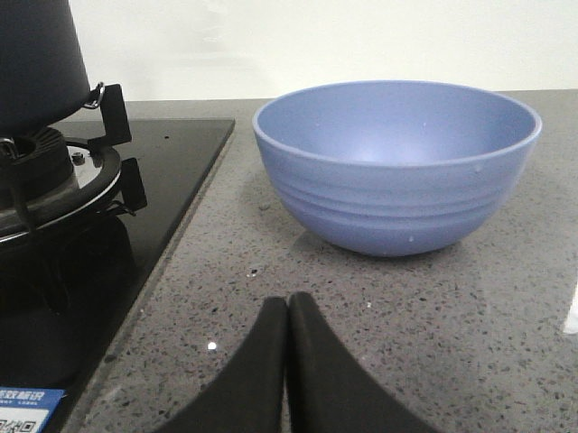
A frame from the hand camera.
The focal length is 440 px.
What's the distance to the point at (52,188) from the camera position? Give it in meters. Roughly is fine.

approximately 0.31m

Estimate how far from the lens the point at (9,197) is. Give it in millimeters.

approximately 282mm

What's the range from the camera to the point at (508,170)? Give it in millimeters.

approximately 194mm

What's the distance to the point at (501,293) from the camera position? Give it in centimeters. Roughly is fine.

approximately 22cm

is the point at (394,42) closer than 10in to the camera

no

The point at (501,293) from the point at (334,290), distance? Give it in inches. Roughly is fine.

approximately 3in

